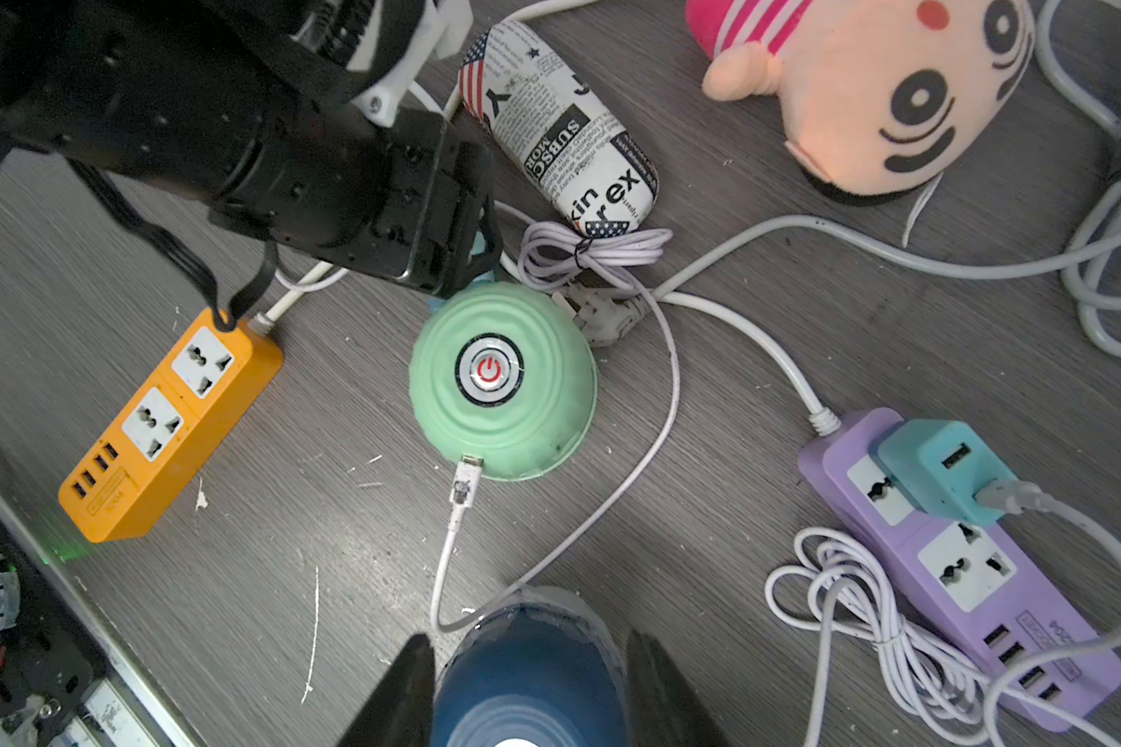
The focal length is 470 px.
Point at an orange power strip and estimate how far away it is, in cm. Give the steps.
Position in the image: (203, 386)
Edges: (84, 534), (249, 329)
Apparent size = √((249 - 84)² + (534 - 329)²) = 263 px
Physical size ≈ 16.2 cm
Depth = focal length · physical size / apparent size = 470 · 16.2 / 263 = 29.0 cm
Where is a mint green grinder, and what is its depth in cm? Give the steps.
Position in the image: (504, 366)
Edges: (416, 340), (591, 421)
Apparent size = √((591 - 416)² + (421 - 340)²) = 193 px
Physical size ≈ 8.0 cm
Depth = focal length · physical size / apparent size = 470 · 8.0 / 193 = 19.5 cm
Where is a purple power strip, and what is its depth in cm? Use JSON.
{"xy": [965, 574], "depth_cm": 23.6}
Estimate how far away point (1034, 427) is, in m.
0.265
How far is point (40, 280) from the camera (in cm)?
36.9
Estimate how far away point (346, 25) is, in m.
0.129
